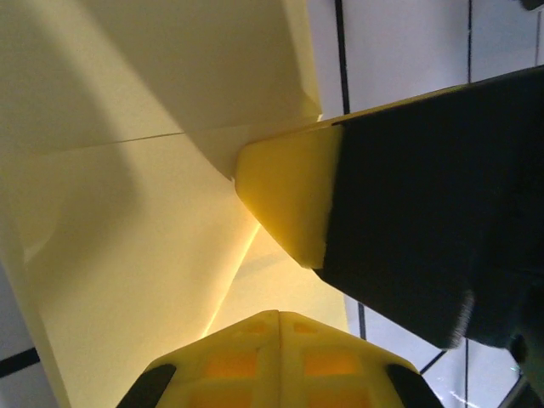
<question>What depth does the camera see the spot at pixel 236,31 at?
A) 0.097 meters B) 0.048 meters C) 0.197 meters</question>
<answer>A)</answer>
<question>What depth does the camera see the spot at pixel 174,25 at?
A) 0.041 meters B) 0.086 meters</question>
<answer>B)</answer>
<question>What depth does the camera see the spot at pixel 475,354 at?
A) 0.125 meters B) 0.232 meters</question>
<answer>B)</answer>
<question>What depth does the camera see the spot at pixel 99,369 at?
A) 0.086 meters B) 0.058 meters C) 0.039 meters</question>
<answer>A)</answer>
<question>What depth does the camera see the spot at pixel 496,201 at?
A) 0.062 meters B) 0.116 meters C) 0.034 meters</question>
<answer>A)</answer>
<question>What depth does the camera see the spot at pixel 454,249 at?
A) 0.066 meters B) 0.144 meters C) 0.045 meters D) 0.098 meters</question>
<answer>A)</answer>
